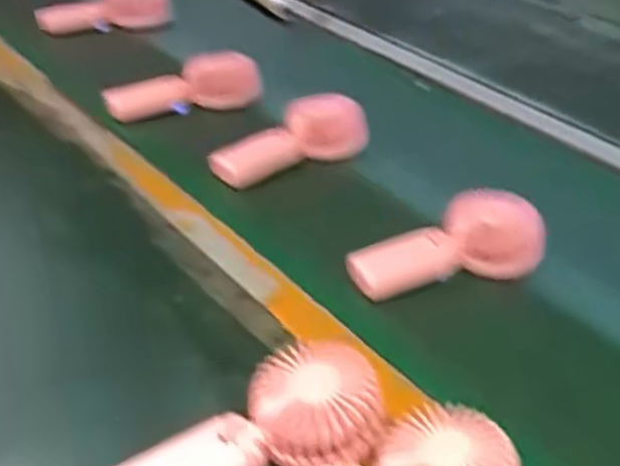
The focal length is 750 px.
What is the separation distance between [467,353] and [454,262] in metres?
0.10

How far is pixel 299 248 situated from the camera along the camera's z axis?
2.705 ft

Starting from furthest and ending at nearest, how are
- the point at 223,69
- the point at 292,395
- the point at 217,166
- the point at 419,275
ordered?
the point at 223,69
the point at 217,166
the point at 419,275
the point at 292,395

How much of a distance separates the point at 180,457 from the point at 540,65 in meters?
0.81

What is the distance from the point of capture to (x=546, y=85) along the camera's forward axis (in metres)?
1.06

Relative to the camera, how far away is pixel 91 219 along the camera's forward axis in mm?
723

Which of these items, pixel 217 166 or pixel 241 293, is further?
pixel 217 166

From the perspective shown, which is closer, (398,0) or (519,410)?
(519,410)

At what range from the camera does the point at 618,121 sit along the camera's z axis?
101.3cm

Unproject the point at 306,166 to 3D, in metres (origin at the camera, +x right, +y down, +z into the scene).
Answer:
(-0.003, -0.076, 0.858)

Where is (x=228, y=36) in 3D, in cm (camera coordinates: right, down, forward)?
(-12.8, -30.9, 118.7)

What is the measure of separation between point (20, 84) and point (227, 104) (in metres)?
0.25

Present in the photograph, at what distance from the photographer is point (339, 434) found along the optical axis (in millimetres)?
490

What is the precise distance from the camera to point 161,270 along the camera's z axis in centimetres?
66.0

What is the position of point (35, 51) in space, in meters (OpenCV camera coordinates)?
(-0.403, -0.268, 1.140)

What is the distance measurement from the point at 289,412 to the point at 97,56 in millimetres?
823

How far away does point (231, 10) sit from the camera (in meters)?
1.26

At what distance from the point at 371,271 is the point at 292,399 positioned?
0.589 ft

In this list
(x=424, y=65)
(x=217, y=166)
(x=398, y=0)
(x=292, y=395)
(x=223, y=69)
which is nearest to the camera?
(x=292, y=395)

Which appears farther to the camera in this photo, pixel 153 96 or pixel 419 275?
pixel 153 96

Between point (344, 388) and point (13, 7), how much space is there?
1053 mm

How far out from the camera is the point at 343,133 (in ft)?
2.73

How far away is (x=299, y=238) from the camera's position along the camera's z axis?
83.6 centimetres
